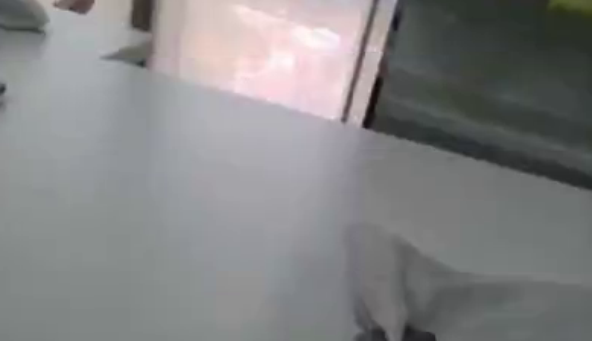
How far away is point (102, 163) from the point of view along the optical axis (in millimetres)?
356

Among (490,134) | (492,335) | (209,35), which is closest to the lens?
(492,335)

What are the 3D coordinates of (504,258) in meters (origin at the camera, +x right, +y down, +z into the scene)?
(0.159, 0.066, 0.361)

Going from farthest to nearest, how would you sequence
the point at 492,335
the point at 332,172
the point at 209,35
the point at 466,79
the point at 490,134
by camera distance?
1. the point at 209,35
2. the point at 466,79
3. the point at 490,134
4. the point at 332,172
5. the point at 492,335

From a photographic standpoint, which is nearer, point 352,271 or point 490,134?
point 352,271

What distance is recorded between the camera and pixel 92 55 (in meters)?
0.60

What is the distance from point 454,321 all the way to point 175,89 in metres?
0.40

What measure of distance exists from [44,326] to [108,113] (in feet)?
0.88

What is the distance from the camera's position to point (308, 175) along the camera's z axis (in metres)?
0.42

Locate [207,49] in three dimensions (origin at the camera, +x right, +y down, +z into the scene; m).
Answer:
(-0.279, -0.392, 1.741)

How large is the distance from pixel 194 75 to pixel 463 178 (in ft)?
4.57

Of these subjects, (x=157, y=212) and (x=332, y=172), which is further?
(x=332, y=172)

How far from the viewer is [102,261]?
0.26 meters

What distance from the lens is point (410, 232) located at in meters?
0.36

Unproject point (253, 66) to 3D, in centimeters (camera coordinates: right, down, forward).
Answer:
(-13.2, -34.0, 173.2)

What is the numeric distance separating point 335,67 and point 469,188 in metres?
1.24

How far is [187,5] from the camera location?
1705 mm

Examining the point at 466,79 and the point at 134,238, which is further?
the point at 466,79

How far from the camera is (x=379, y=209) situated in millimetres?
394

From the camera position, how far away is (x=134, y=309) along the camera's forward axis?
226mm

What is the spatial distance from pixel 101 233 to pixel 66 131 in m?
0.14

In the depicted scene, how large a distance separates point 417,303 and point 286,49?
1502 millimetres

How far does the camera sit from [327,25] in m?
1.65
